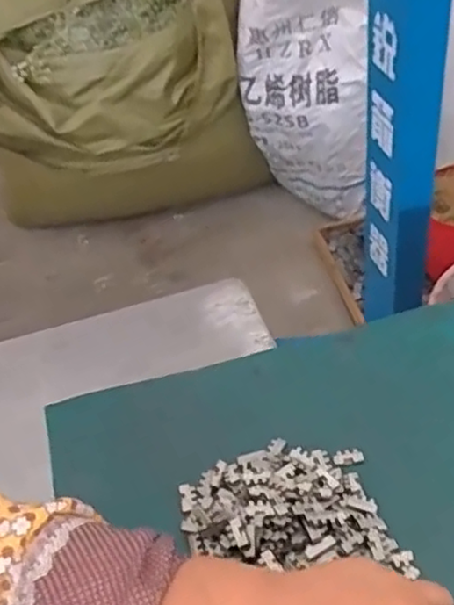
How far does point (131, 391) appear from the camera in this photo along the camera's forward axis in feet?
1.684

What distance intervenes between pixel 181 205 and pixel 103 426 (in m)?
1.404

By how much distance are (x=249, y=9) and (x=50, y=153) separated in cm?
57.8

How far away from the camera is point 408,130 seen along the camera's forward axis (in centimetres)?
80.9

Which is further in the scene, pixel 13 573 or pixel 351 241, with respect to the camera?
pixel 351 241

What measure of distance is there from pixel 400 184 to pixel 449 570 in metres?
0.568

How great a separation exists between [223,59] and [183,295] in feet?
1.902

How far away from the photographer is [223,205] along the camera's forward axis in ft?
6.192

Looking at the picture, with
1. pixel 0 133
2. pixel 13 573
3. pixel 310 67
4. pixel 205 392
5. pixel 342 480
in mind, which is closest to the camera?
pixel 13 573

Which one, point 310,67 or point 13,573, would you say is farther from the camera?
point 310,67

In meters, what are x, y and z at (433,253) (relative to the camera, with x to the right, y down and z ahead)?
(0.411, -0.097, 1.349)

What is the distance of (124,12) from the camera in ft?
5.574

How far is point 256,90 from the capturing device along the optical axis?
158.0 centimetres

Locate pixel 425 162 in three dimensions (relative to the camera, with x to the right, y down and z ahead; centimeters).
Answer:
(24.0, -16.8, 82.9)

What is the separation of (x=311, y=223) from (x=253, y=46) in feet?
1.403

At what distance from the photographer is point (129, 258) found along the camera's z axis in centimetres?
173.4

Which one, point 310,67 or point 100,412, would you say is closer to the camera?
point 100,412

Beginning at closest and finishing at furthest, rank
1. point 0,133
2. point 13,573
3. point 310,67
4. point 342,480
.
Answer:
point 13,573
point 342,480
point 310,67
point 0,133

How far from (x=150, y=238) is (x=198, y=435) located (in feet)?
4.296

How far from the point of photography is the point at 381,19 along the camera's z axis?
76.2 centimetres

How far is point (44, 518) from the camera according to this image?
32.1 centimetres

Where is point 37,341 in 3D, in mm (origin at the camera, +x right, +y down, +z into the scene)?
(-320, 70, 1212)

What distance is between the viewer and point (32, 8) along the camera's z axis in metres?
1.581
